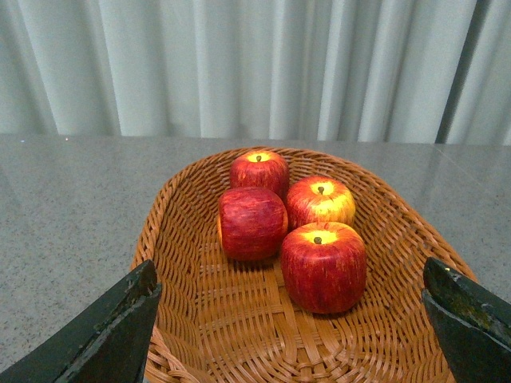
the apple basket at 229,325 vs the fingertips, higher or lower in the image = lower
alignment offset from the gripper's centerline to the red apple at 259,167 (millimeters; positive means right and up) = -4, -75
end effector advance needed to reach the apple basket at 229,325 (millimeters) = 86
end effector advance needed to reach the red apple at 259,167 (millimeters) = 233
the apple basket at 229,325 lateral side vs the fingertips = left
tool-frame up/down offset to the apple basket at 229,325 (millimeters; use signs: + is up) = -140
